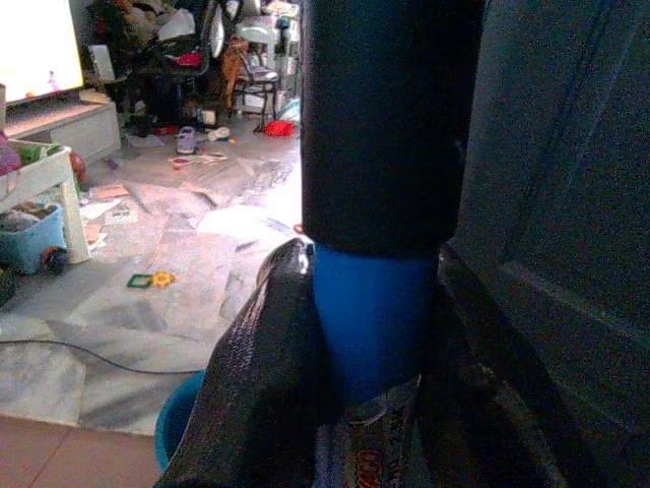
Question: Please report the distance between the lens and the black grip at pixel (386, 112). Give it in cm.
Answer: about 5.7 centimetres

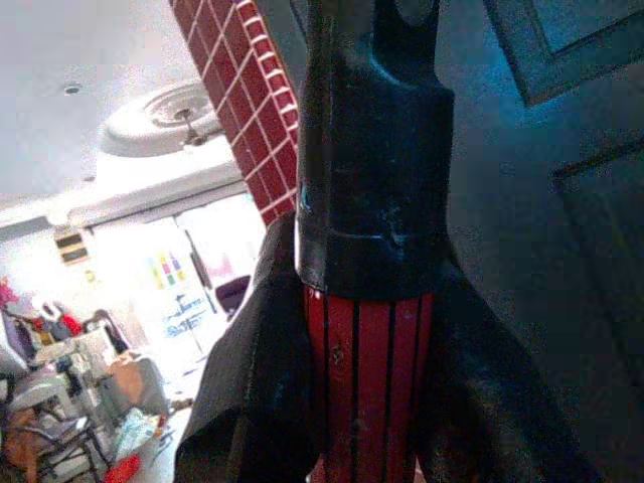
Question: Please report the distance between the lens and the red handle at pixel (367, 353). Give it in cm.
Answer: about 6.0 centimetres

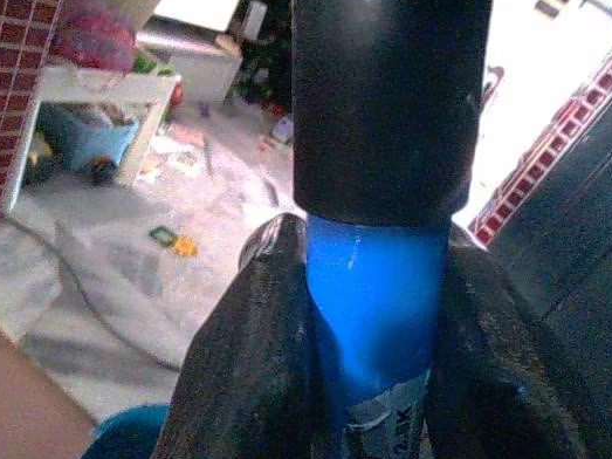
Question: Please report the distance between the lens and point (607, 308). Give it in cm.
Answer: about 48.0 centimetres

